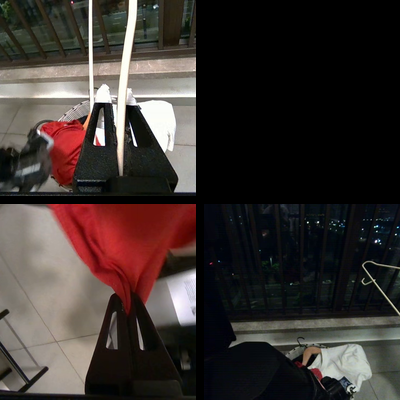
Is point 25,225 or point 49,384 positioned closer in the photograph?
point 25,225

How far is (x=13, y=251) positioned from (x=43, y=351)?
0.553 m

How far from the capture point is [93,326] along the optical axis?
2.539ft

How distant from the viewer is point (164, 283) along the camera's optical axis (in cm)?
30.4

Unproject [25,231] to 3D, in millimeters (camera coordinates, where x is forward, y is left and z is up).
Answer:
(690, 277, 268)

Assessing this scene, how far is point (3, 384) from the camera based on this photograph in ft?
4.233

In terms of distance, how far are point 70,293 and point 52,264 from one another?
0.133 metres

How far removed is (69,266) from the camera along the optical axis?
2.236 feet

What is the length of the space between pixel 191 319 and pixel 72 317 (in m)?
0.568

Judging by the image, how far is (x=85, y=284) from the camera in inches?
27.21

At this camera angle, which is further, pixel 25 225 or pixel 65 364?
pixel 65 364

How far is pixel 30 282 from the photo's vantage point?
80.0 centimetres

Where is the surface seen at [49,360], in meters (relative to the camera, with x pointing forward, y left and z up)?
(1.031, 0.277, -0.335)

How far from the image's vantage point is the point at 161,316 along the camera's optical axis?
1.101 feet

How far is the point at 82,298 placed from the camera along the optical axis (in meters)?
0.729

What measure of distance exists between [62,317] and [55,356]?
0.960ft

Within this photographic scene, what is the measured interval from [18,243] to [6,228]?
7.1cm

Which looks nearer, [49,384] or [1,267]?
[1,267]

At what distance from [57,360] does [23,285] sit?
45.8cm

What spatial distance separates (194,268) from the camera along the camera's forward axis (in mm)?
273

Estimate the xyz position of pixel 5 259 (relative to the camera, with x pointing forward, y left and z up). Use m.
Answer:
(0.798, 0.406, 0.185)
